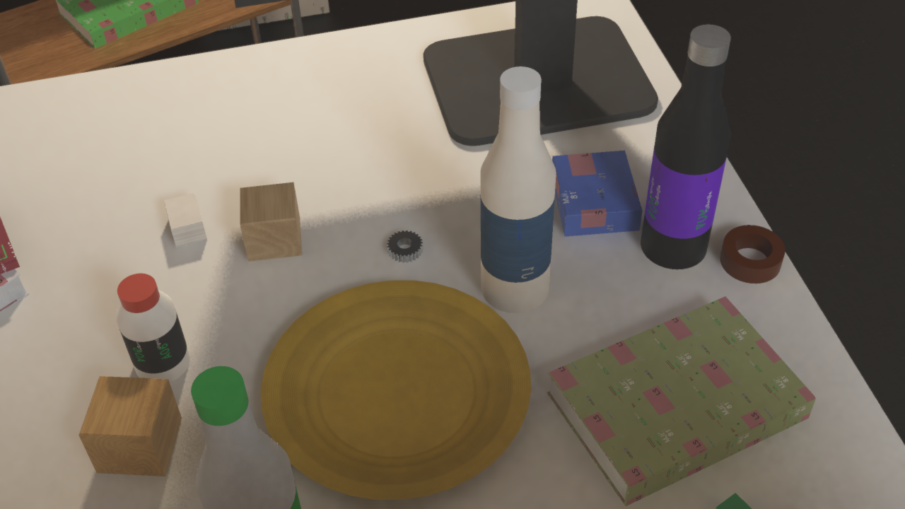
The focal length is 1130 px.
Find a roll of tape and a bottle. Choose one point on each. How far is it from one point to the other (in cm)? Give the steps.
Roll of tape: pixel (748, 266), depth ≈ 97.9 cm
Bottle: pixel (689, 158), depth ≈ 90.7 cm
Gap across the image ≈ 11.0 cm
Depth gap = 97.9 - 90.7 = 7.2 cm
Straight-line distance = √(gap across the image² + depth gap²) = √(11.0² + 7.2²) = 13.1 cm
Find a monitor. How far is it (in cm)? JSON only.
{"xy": [548, 49], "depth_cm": 112.3}
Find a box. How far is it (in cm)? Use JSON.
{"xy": [596, 194], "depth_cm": 103.2}
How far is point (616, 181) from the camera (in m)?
1.043
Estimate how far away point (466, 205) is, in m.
1.065
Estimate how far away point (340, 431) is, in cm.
89.0
